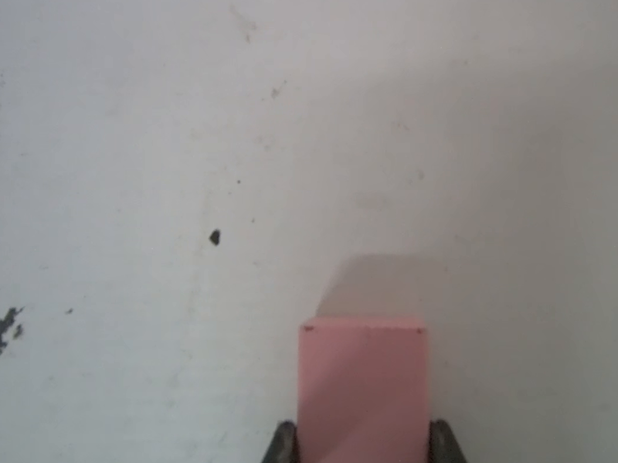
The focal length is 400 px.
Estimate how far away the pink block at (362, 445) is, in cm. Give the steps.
Actual span ≈ 2.7 cm
Opposite edges: (299, 445), (427, 445)
Span in pixels = 427 − 299 = 128 px
Distance = focal length × actual span / span in pixels = 400 × 2.7 / 128 = 8.4 cm
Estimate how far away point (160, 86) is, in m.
0.114
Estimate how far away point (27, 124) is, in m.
0.117
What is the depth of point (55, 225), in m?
0.113
